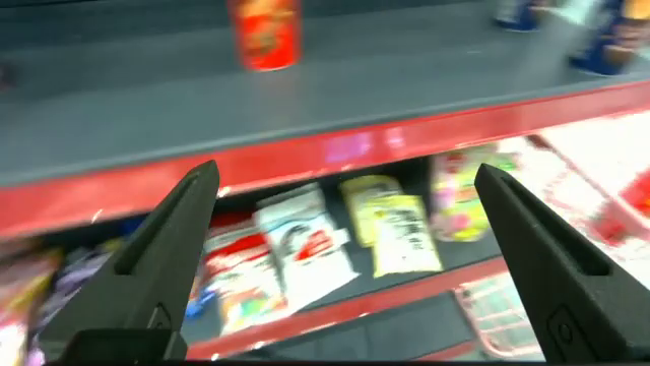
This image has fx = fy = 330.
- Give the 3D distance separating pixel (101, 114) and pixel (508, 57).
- Just about 51.0 centimetres.
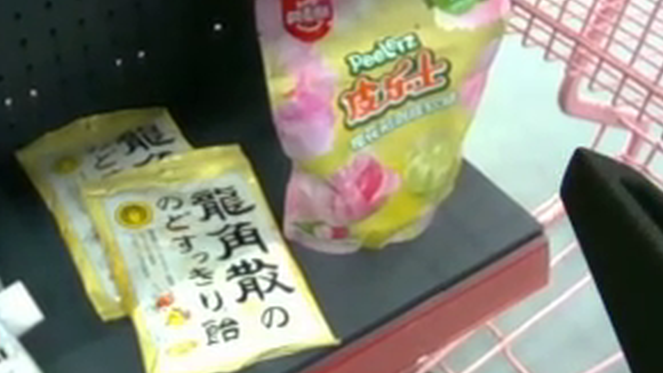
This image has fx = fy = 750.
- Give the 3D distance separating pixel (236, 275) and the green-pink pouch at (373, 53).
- Just about 17.7 centimetres.
